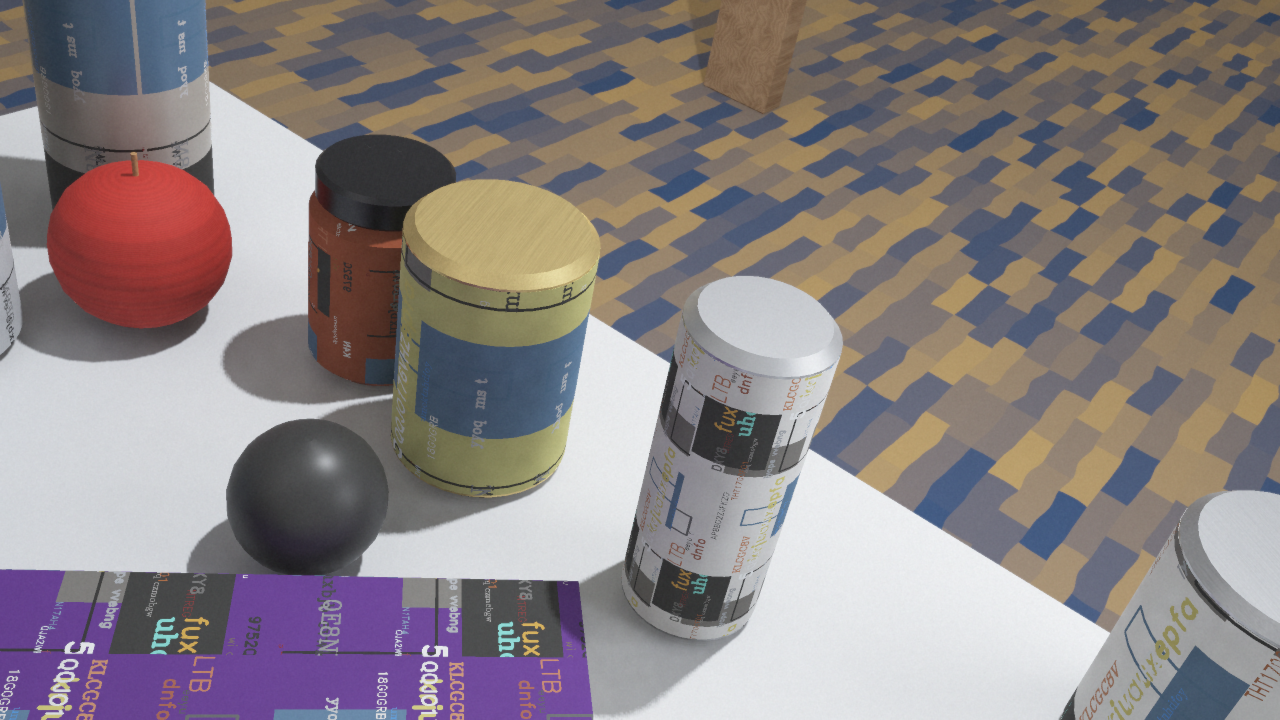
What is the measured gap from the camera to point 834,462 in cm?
167.4

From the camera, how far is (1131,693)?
400 millimetres

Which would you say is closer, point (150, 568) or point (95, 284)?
point (150, 568)

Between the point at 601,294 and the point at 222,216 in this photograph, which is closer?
the point at 222,216

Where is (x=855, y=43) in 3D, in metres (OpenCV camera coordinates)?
(0.517, -0.760, 2.922)

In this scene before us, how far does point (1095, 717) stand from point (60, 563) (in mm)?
367

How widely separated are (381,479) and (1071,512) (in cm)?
142.5

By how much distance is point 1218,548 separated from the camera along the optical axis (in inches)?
14.82

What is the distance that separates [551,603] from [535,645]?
20mm

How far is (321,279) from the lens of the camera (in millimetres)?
507

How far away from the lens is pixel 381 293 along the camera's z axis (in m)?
0.50

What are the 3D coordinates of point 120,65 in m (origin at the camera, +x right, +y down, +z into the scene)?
(-0.226, -0.128, 0.530)

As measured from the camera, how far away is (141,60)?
53.3 cm

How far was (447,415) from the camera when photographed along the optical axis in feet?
1.53

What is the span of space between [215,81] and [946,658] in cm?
207.8

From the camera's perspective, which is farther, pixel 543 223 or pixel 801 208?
pixel 801 208

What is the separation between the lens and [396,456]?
1.660ft
